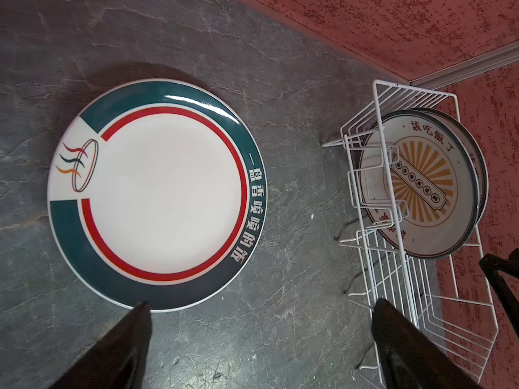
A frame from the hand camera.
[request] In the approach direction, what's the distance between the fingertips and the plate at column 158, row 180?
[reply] about 15.7 cm
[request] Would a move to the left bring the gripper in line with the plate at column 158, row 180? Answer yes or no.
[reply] yes
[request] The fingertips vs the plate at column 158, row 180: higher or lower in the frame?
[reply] lower
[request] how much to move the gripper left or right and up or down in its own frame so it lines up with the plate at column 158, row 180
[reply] left: 9.8 cm / down: 3.1 cm
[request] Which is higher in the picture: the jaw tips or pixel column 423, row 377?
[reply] the jaw tips
